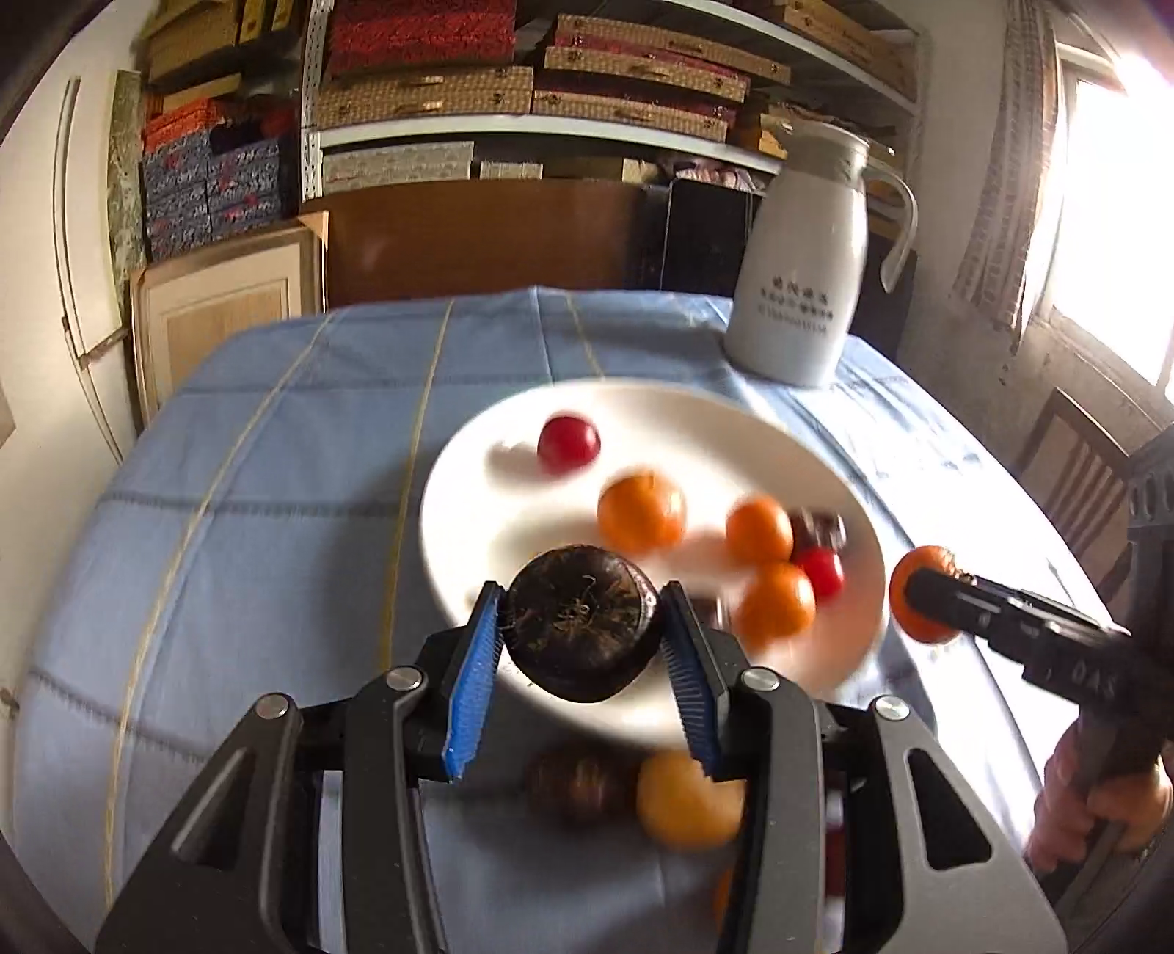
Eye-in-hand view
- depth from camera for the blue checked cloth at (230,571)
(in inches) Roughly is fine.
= 8
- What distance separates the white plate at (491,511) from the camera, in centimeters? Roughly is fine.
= 25
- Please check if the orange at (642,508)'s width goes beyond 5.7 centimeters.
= no
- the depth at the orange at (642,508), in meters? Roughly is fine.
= 0.22
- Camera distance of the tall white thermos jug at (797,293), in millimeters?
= 395
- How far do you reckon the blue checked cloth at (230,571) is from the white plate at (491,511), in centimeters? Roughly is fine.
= 17
